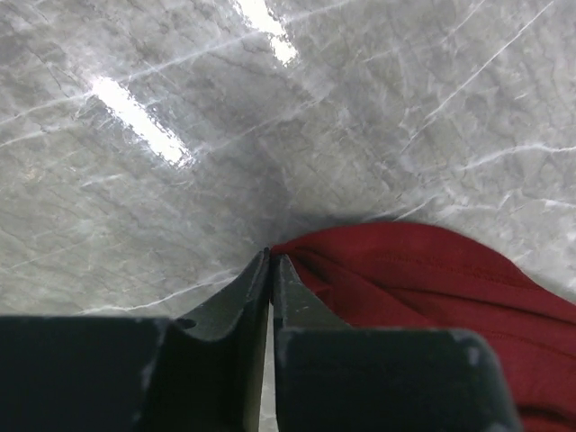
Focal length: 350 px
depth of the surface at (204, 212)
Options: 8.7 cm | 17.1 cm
17.1 cm

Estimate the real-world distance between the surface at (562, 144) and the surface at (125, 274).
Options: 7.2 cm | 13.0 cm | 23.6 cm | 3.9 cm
23.6 cm

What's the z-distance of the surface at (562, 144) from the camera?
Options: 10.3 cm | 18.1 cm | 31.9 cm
18.1 cm

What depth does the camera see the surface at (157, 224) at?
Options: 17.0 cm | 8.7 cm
17.0 cm

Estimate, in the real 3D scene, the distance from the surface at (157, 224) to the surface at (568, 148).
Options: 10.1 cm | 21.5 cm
21.5 cm

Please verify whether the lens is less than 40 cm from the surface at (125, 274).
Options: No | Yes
Yes

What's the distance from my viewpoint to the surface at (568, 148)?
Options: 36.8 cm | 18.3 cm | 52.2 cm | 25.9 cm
18.3 cm

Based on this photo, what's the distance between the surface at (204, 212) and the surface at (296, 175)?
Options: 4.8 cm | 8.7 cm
4.8 cm

